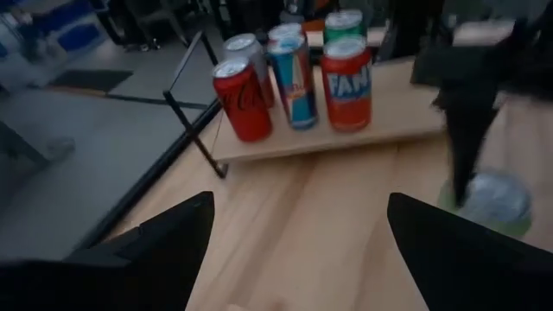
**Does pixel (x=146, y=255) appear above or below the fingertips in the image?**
below

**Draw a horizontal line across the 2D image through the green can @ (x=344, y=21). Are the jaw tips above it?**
no

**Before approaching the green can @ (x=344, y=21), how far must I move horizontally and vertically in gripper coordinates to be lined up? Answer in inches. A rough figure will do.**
right: 3 in, up: 4 in

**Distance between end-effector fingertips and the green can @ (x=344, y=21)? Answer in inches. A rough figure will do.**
15 in

